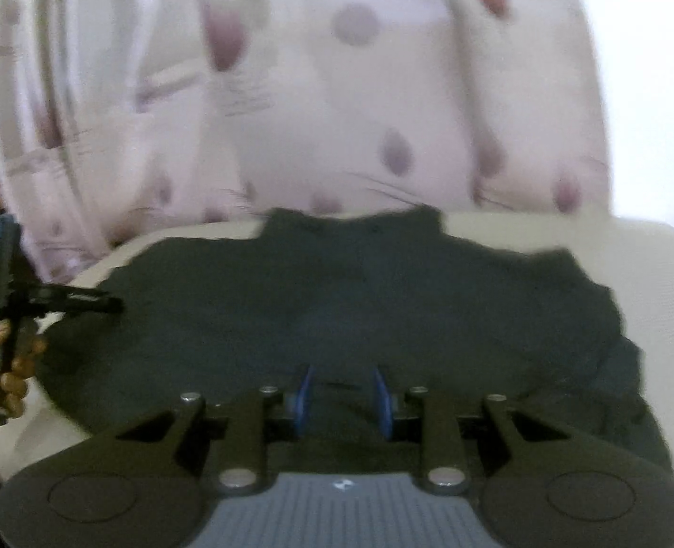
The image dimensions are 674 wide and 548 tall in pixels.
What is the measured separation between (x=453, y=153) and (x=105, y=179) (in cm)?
75.9

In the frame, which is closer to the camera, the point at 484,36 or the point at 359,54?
the point at 484,36

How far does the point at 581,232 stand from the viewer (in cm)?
45.1

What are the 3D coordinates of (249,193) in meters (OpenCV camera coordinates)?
(-0.171, -0.159, 0.673)

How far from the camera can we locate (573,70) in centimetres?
40.3

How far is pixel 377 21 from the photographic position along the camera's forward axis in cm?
46.0

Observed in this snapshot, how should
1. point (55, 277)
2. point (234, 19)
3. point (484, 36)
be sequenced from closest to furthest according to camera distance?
point (484, 36) < point (234, 19) < point (55, 277)

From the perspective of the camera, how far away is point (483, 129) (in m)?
0.48

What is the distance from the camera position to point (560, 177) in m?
0.50

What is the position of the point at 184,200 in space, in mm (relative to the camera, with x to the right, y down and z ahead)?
(-342, -168, 736)

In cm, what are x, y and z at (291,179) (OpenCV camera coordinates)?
(-8.3, -17.4, 63.6)

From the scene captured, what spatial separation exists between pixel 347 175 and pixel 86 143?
2.016 feet

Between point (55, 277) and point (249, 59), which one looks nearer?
point (249, 59)

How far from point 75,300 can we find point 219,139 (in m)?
0.45

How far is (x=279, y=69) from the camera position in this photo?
1.698 feet

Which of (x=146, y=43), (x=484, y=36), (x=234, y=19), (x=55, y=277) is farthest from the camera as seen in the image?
(x=55, y=277)

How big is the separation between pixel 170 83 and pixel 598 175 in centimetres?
83.2

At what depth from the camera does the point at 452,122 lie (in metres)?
0.52

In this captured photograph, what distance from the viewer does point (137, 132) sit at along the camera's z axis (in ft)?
2.16

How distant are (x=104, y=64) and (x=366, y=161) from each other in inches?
24.96

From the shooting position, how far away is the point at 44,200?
0.83 metres

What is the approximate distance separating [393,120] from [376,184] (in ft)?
0.39

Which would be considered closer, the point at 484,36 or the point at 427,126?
the point at 484,36
